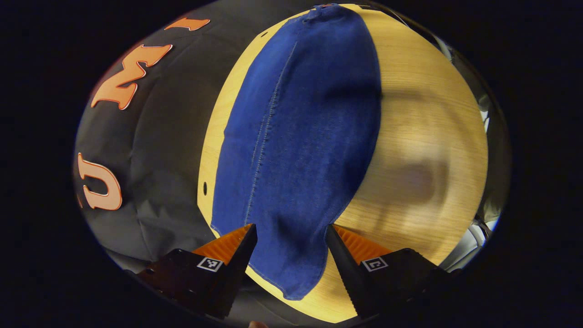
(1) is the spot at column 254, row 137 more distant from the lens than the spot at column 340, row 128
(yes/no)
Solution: Yes.
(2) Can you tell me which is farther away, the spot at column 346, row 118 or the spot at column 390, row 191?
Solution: The spot at column 346, row 118.
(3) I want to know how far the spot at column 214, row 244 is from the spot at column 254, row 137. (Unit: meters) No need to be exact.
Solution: 0.23m.
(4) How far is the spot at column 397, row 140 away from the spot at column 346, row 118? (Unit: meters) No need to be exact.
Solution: 0.06m.
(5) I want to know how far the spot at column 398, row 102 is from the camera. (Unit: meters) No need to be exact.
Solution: 0.11m.
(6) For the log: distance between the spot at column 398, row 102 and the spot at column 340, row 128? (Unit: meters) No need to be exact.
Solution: 0.08m.
